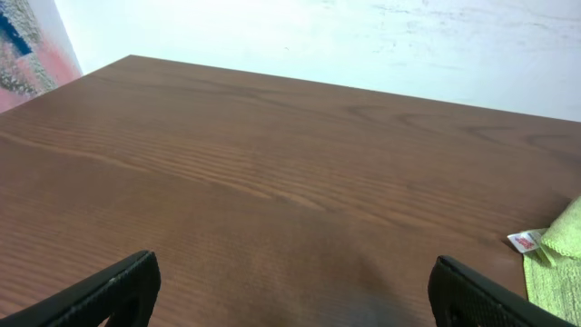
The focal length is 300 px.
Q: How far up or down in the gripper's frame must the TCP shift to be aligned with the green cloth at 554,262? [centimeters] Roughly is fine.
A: down: 14 cm
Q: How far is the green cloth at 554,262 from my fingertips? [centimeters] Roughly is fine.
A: 32 cm
